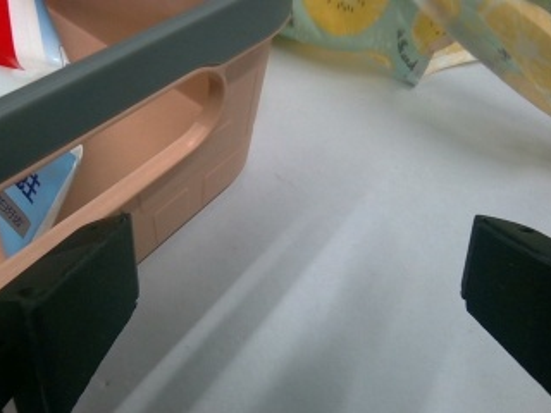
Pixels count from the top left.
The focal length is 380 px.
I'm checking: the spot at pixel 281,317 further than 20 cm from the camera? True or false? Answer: false
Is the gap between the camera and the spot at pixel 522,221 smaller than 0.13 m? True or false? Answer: false
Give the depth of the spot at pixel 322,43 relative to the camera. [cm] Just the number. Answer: 23.6
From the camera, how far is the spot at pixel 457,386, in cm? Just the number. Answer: 13.3
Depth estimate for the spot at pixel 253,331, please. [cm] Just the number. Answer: 13.4
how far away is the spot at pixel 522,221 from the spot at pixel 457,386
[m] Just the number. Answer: 0.093
